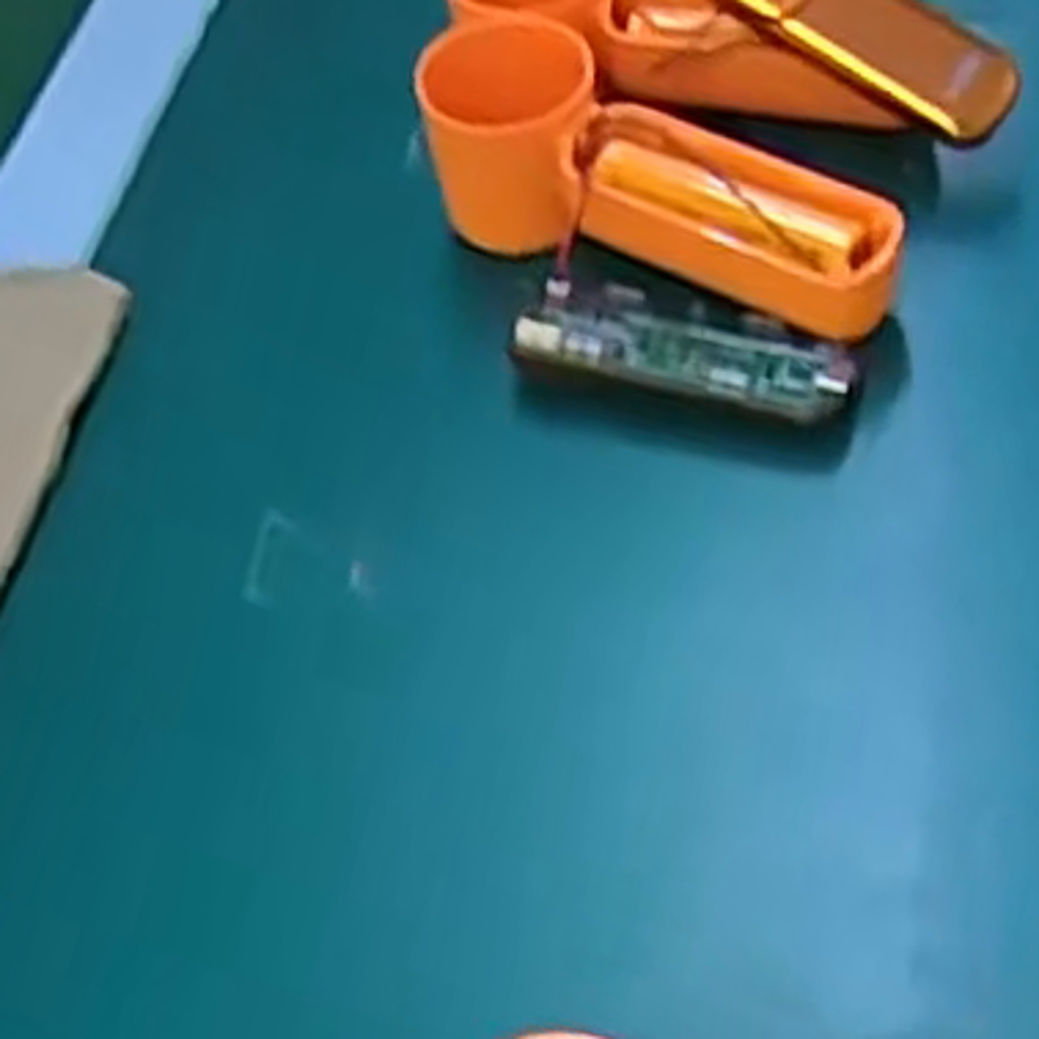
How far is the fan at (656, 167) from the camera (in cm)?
45.3
